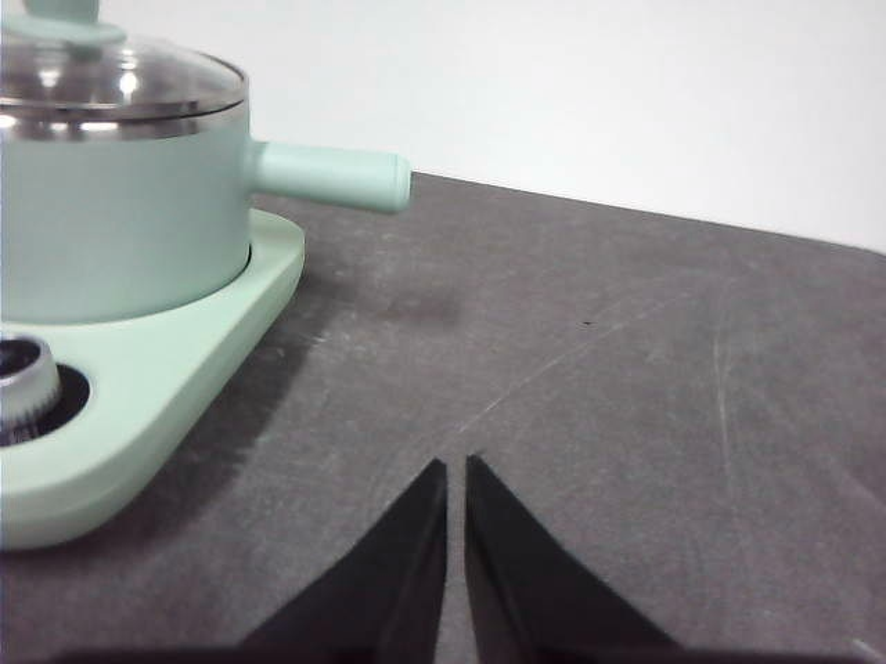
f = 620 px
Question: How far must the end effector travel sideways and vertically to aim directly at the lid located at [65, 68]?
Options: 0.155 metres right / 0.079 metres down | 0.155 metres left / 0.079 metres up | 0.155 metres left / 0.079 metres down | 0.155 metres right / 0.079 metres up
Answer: 0.155 metres left / 0.079 metres up

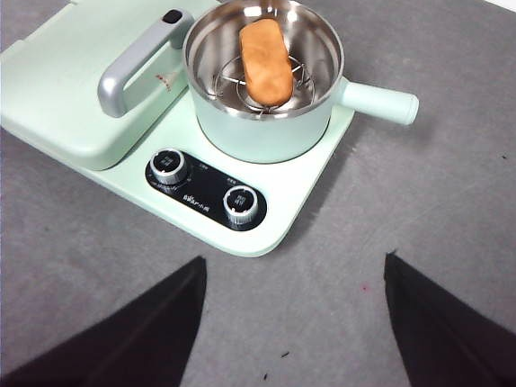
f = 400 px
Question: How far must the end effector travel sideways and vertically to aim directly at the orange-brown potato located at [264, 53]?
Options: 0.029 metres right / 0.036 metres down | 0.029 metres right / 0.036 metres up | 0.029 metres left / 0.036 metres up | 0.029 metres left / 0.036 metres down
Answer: 0.029 metres left / 0.036 metres up

